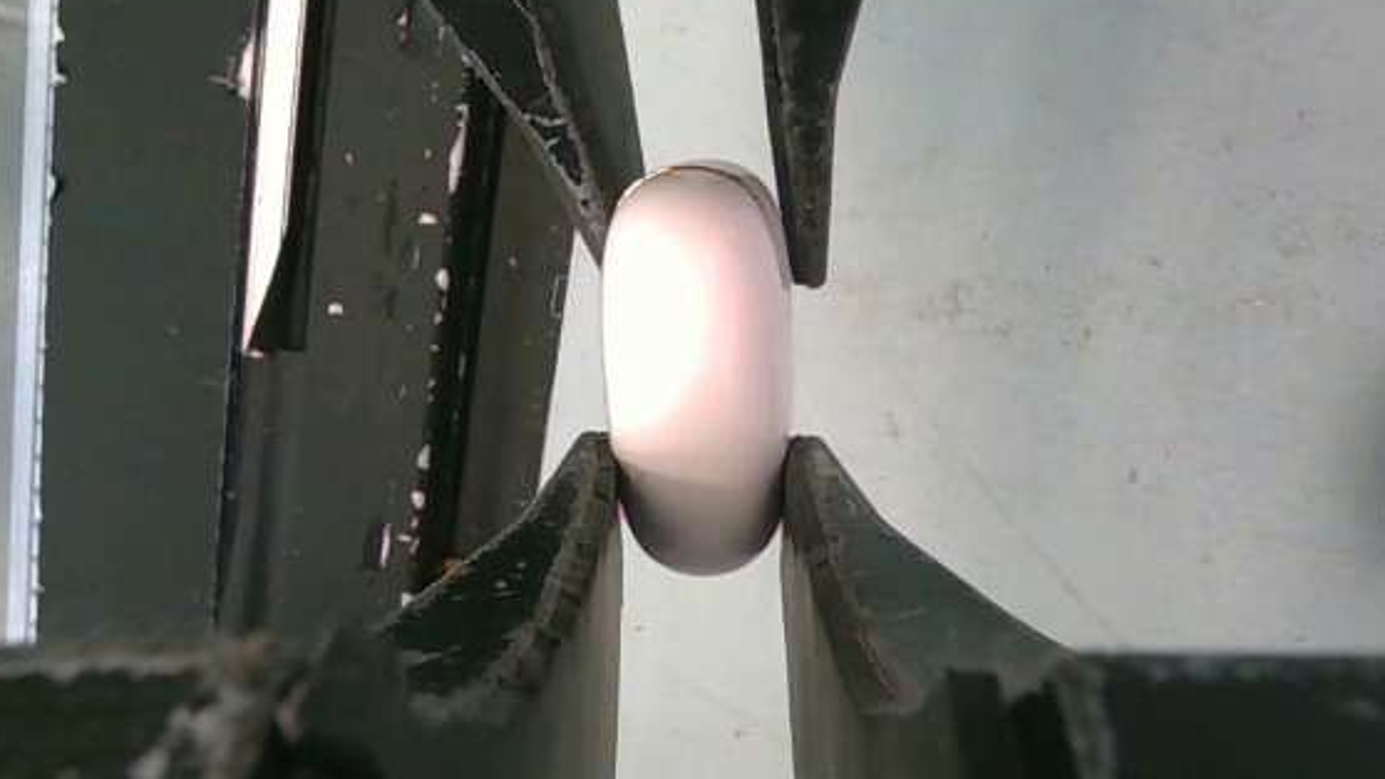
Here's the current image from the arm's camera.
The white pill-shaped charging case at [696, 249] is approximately 23 millimetres in width.
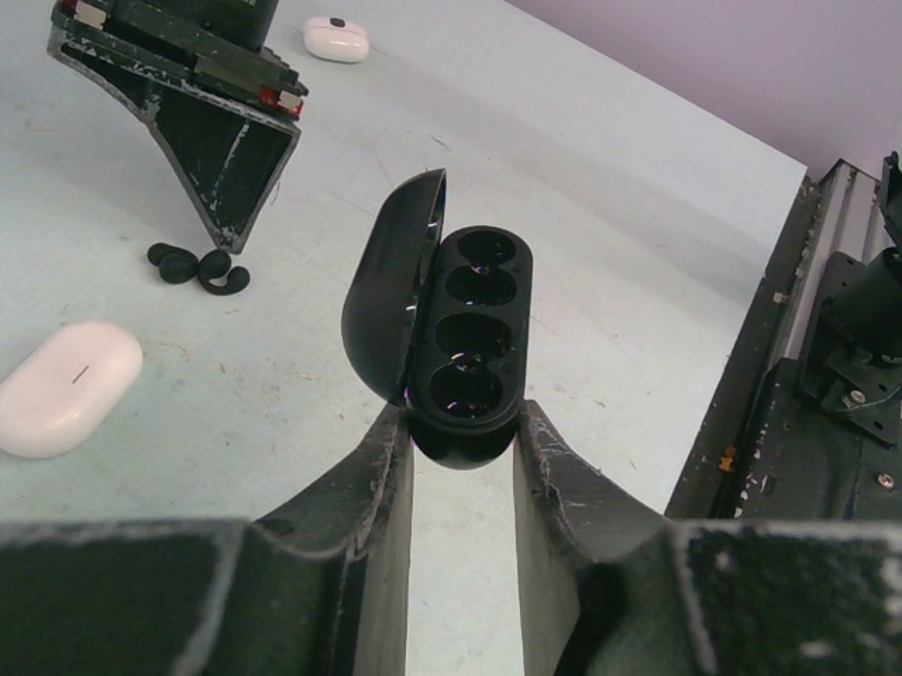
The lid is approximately 14 millimetres in width.
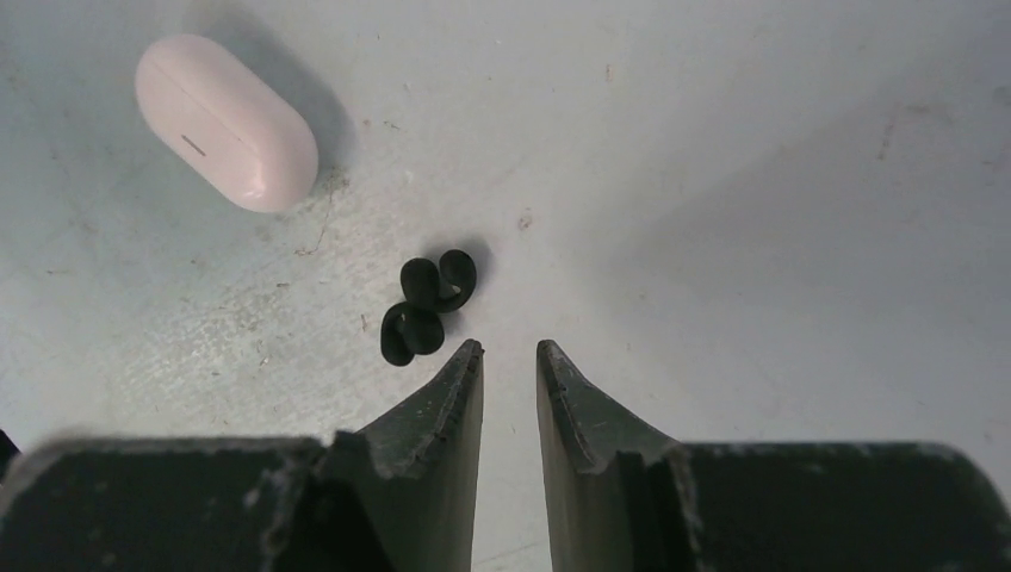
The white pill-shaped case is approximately 37 millimetres in width.
